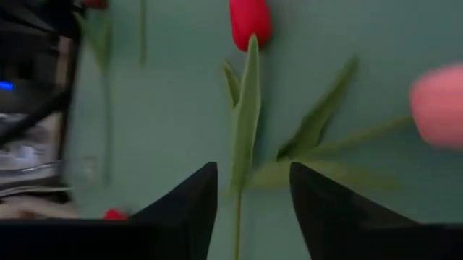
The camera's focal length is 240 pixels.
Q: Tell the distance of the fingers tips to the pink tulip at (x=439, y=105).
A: Around 3.3 inches.
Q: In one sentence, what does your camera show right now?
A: Red and pink tulips with green stems and leaves lie on a dull green surface, with two dark gripper fingers at the bottom and some blurry clutter at the left edge.
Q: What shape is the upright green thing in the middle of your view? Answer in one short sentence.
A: It is long and narrow, tapering to a point at the top.
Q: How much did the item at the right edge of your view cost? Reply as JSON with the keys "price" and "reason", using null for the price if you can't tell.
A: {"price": null, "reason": "I can't tell what it cost from a photo."}
